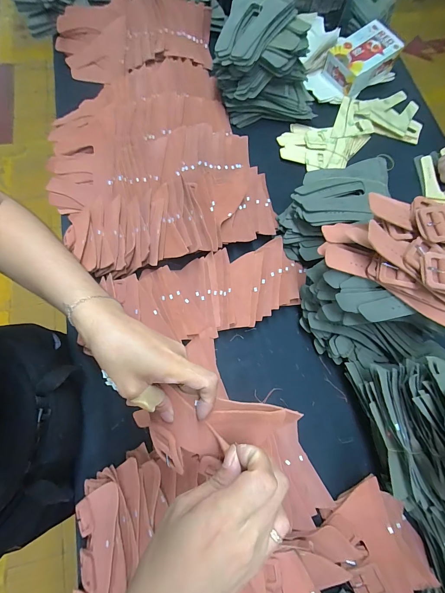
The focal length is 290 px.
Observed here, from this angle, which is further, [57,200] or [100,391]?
[57,200]

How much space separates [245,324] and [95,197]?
0.41 m

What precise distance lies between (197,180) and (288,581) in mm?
686

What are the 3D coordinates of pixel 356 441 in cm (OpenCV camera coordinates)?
(24.0, 25.9, 51.0)

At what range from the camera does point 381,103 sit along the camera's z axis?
0.77 meters

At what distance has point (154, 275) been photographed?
0.56m

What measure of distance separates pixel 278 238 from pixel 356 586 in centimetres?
58.1

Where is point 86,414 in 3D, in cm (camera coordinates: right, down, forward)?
(-24.6, 21.4, 51.8)

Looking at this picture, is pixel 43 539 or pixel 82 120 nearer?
pixel 82 120

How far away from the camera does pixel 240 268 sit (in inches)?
22.27

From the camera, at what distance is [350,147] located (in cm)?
71.3

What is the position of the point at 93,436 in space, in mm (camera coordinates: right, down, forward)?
(-229, 248, 506)

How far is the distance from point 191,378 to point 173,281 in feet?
1.14

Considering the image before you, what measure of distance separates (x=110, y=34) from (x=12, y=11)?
186.1 centimetres

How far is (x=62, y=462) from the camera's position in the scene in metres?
0.40

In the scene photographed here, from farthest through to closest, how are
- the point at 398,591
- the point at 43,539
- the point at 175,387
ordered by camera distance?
the point at 43,539, the point at 398,591, the point at 175,387

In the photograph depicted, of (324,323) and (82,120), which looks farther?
(82,120)

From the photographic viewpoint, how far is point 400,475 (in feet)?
1.38

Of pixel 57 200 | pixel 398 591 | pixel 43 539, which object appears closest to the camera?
pixel 398 591

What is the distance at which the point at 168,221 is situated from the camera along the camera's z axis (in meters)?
0.57

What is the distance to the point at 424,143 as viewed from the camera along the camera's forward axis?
0.73 meters

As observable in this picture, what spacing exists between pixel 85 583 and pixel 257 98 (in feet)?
3.21

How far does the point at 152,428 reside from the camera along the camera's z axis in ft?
1.00
